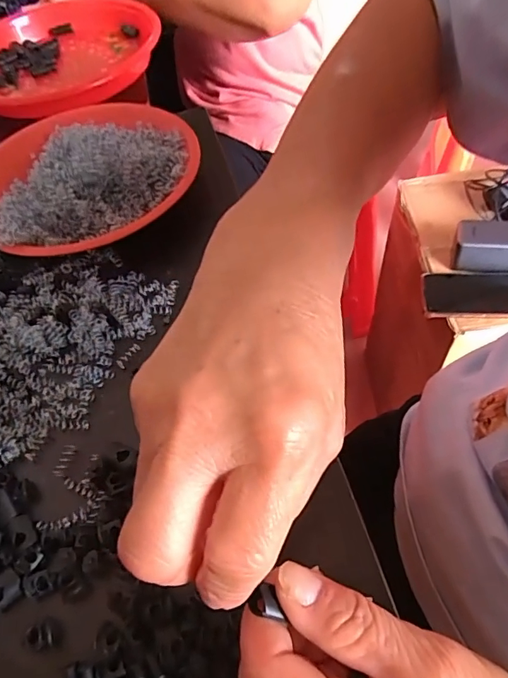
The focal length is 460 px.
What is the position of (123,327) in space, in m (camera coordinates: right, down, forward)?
(-0.091, -0.003, 0.317)

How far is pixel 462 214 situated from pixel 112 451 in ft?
2.254

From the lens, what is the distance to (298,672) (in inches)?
5.32

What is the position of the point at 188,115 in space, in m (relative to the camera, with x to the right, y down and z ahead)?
(-0.067, -0.215, 0.489)

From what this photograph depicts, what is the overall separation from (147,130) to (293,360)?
361mm

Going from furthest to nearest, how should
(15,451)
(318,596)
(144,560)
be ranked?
(15,451)
(318,596)
(144,560)

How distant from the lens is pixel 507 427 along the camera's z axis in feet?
0.913

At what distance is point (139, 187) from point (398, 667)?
0.365 metres

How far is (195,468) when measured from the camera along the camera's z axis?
12.9 centimetres

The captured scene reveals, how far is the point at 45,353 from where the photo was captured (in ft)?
1.010

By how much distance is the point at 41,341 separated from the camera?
312mm

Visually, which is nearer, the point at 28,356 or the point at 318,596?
the point at 318,596

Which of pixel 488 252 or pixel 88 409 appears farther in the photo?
pixel 488 252

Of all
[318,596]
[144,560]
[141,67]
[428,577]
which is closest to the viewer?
[144,560]

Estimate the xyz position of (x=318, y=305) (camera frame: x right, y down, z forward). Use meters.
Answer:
(0.023, -0.009, 0.167)

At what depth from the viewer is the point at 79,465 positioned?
0.258 m

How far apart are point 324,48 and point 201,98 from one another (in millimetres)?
218

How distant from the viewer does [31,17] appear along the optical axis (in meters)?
0.640

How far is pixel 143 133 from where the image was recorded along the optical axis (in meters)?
0.428

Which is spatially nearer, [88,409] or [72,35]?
[88,409]

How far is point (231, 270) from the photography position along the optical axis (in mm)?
177

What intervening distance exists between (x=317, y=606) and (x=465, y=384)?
0.829 feet

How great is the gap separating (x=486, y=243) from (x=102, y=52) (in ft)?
1.786
